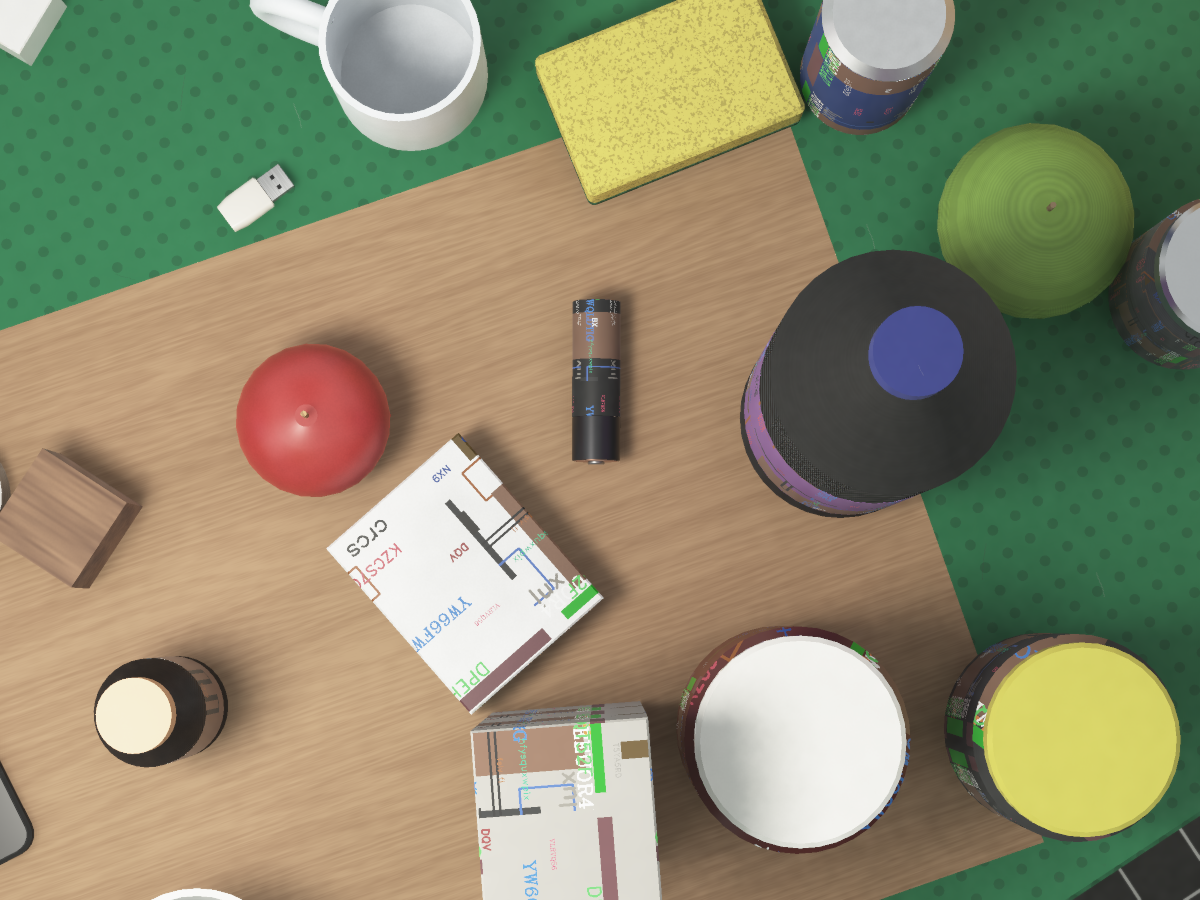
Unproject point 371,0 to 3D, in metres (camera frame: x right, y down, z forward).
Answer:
(-0.099, -0.194, 1.237)

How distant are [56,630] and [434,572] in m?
0.17

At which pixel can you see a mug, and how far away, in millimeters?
[394,63], 1262 millimeters

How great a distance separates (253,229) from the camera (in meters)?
1.26

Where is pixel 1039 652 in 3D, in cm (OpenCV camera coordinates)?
(17.4, 8.0, 113.3)

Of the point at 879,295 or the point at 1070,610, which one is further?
the point at 1070,610

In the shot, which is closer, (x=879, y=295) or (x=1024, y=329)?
(x=879, y=295)

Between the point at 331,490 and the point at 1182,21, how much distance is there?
1.407 ft

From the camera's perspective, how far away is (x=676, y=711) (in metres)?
1.25

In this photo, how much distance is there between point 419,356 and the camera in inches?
49.52

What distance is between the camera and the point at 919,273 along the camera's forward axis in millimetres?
1007

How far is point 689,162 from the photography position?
1.25 meters

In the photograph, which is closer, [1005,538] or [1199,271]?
[1199,271]

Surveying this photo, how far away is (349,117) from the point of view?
4.094 feet

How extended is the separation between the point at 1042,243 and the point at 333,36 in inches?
12.27

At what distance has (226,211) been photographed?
1255 millimetres

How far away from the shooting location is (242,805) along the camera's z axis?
124.6cm

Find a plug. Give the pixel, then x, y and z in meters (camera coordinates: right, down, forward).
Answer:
[255,198], at (-0.151, -0.110, 1.255)

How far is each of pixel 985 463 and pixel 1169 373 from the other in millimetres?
90
